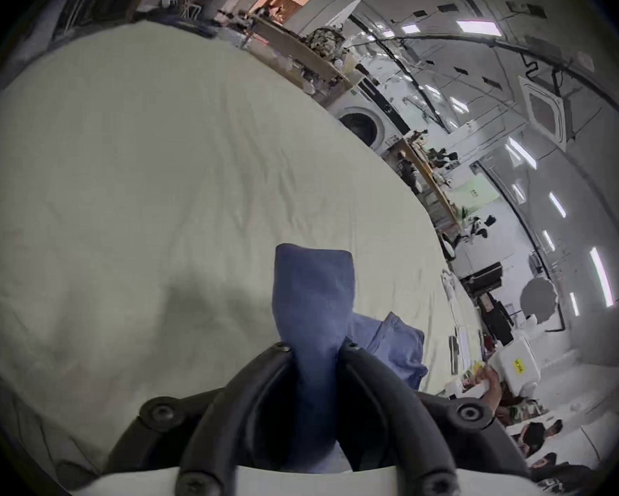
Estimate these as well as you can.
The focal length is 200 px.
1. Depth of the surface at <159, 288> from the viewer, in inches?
From where the picture was taken, the surface at <159, 288> is about 6.0 inches away.
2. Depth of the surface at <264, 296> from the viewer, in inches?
From where the picture was taken, the surface at <264, 296> is about 9.1 inches away.
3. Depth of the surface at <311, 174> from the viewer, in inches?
From where the picture was taken, the surface at <311, 174> is about 16.5 inches away.
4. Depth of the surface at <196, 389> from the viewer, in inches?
From where the picture was taken, the surface at <196, 389> is about 5.4 inches away.
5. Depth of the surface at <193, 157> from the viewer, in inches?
From where the picture was taken, the surface at <193, 157> is about 8.9 inches away.
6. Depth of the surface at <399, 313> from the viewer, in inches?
From where the picture was taken, the surface at <399, 313> is about 17.2 inches away.
